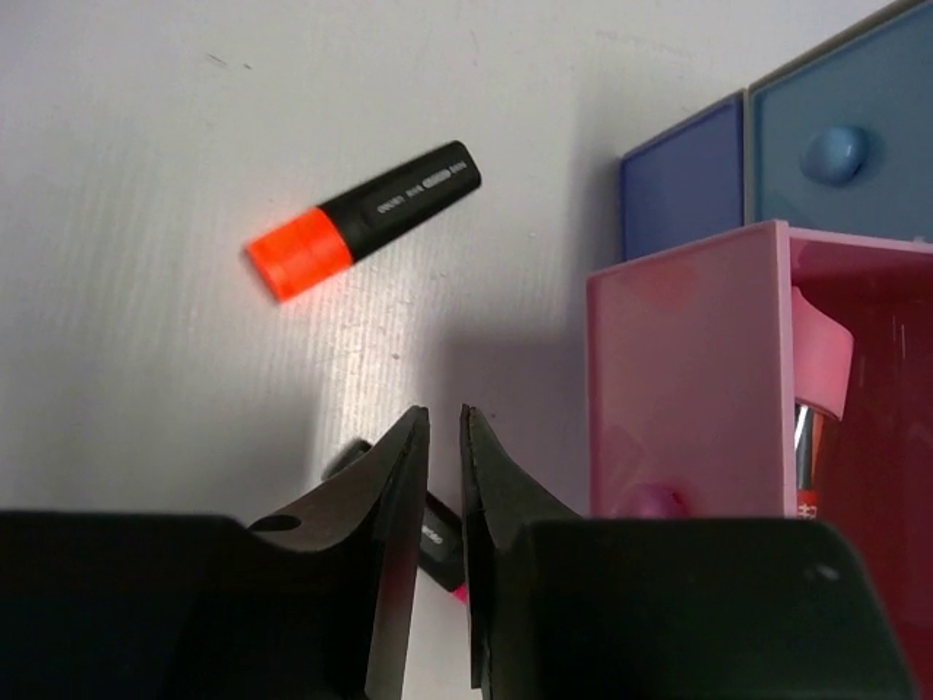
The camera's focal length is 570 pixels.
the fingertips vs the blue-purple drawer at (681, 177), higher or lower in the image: lower
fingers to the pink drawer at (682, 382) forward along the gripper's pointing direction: 0.4 in
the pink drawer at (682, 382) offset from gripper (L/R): 2.5 in right
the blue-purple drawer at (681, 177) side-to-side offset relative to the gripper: 4.1 in right
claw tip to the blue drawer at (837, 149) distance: 6.2 in
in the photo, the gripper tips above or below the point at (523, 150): below
